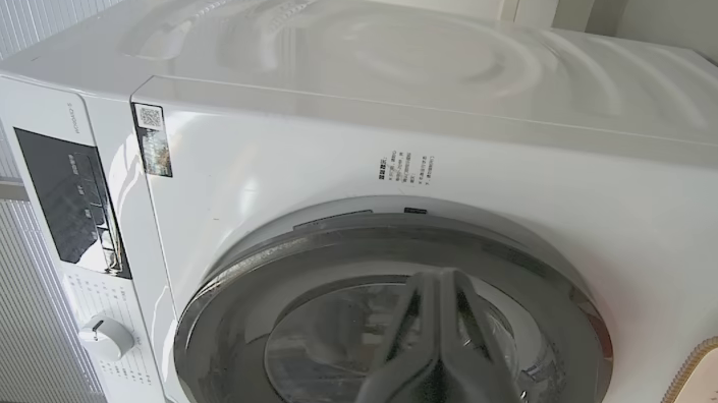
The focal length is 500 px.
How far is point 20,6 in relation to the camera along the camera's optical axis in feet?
4.02

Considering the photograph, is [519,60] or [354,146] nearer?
[354,146]

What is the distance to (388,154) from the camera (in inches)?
16.53

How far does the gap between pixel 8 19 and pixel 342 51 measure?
1113 mm

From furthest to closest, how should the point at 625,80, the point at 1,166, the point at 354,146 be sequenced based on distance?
1. the point at 1,166
2. the point at 625,80
3. the point at 354,146

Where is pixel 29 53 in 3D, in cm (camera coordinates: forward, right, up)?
(48.2, -29.9, 13.5)

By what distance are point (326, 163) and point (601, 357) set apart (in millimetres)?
338

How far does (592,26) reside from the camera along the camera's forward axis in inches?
38.85

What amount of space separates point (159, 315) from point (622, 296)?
48.8 cm

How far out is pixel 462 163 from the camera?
1.371ft

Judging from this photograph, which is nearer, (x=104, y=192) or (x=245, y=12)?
(x=104, y=192)

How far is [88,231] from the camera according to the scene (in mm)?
516

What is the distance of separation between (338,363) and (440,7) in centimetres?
85.7

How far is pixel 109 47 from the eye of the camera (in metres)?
0.50

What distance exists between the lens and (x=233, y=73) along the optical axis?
0.46 meters

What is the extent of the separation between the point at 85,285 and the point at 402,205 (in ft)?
1.19

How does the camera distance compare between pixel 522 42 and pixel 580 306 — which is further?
pixel 522 42

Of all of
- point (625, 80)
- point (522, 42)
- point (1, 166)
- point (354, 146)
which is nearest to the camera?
point (354, 146)

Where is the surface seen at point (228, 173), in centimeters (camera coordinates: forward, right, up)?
(44.7, -11.2, 2.4)

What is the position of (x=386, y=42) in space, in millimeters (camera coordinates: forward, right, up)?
(569, 31, 182)

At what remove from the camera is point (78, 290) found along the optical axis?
571mm

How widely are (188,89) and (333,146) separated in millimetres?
129

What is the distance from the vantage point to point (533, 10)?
1114mm
